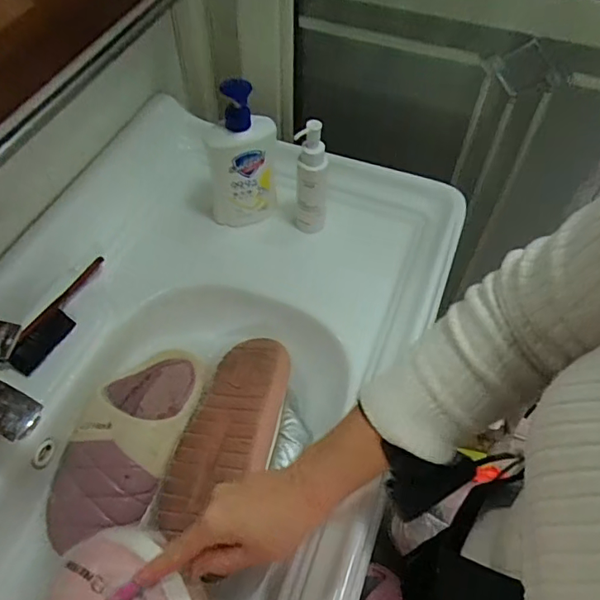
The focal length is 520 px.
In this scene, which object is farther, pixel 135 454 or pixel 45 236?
pixel 45 236

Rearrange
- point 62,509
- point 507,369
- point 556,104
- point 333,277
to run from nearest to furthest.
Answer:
1. point 507,369
2. point 62,509
3. point 556,104
4. point 333,277

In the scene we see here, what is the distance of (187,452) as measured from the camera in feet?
1.926

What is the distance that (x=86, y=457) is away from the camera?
0.557 m

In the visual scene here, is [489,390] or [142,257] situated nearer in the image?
[489,390]

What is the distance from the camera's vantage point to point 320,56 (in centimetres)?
79.2

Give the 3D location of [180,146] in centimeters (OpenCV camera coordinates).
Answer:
(-17.9, -22.9, 77.9)

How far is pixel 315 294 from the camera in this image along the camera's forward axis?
78.8cm

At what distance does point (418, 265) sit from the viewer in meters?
0.717

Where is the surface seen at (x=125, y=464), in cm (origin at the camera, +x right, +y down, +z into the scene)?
(-18.5, 17.3, 55.1)

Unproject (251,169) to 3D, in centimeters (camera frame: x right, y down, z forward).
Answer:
(-6.0, -16.2, 65.0)

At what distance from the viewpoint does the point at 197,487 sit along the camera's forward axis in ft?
1.804

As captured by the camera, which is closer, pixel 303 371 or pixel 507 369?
pixel 507 369

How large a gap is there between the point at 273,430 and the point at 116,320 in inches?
9.37

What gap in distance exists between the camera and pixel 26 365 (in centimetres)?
56.6

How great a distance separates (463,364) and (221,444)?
0.313 m

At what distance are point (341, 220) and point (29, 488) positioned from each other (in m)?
0.515

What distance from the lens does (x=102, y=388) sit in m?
0.601

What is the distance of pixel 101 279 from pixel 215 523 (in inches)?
14.13

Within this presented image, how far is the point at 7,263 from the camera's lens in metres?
0.631

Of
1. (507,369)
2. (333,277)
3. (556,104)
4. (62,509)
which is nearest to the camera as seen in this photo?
(507,369)

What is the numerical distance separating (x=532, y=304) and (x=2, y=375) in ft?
1.704

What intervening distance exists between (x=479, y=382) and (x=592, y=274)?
109 mm
